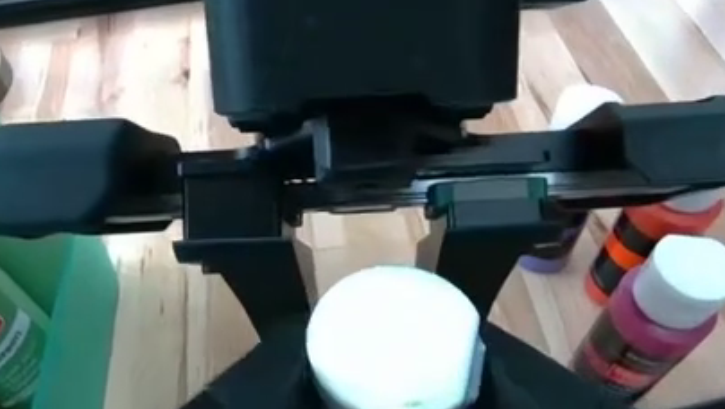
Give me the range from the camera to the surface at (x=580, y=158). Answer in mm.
154 mm, roughly.
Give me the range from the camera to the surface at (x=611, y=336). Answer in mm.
223 mm, roughly.
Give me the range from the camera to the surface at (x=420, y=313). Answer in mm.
92 mm, roughly.
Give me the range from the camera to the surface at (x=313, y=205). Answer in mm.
154 mm, roughly.
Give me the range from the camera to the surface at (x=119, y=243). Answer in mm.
325 mm, roughly.
